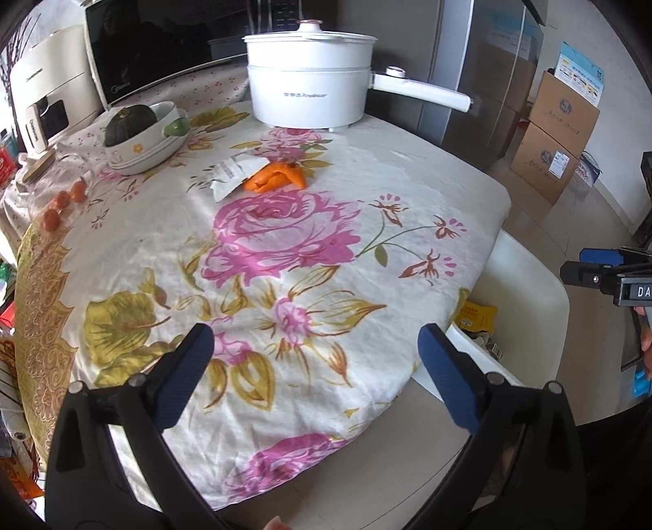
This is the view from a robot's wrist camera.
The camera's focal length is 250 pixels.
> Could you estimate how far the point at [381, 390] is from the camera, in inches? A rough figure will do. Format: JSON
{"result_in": 7}
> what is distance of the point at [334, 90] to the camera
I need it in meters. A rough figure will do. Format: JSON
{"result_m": 0.33}
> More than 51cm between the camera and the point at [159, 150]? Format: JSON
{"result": false}
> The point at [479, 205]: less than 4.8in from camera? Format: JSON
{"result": false}
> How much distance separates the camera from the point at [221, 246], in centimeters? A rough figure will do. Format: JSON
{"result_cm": 25}
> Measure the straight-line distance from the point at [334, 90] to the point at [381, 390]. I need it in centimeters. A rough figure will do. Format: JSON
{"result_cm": 40}
